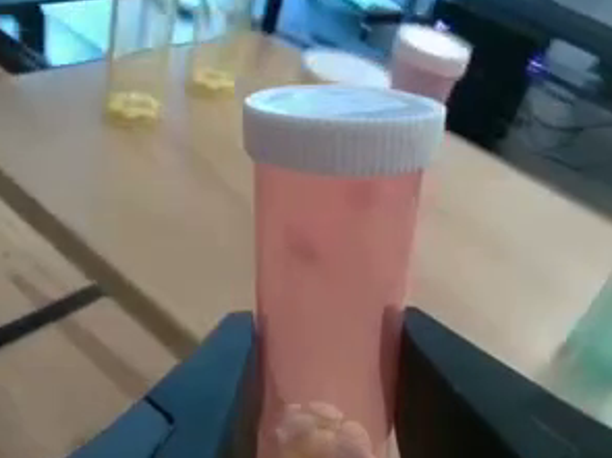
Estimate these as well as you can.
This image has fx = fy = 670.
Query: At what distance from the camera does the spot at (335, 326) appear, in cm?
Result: approximately 9 centimetres
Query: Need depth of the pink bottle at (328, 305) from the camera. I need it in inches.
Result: approximately 3 inches
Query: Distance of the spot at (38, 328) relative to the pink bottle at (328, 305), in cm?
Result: approximately 31 centimetres
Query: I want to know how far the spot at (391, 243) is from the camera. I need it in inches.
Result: approximately 3 inches
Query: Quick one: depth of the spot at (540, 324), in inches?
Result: approximately 9 inches
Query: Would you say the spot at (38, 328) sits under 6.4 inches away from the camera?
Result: nope
